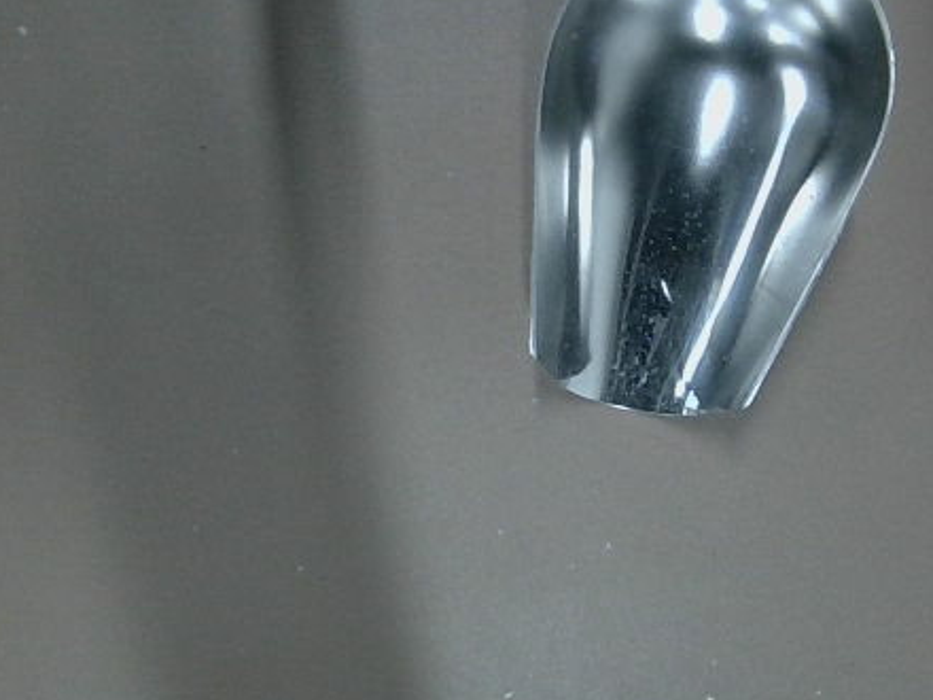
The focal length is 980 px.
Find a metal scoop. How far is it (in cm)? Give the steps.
Pixel: (724, 62)
Edge pixels: (542, 115), (872, 154)
Size in pixels = √((872 − 542)² + (154 − 115)²) = 332 px
True size ≈ 9.7 cm
Depth = focal length × true size / size in pixels = 980 × 9.7 / 332 = 28.6 cm
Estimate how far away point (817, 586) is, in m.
0.33
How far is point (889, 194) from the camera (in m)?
0.31
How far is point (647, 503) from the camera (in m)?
0.32
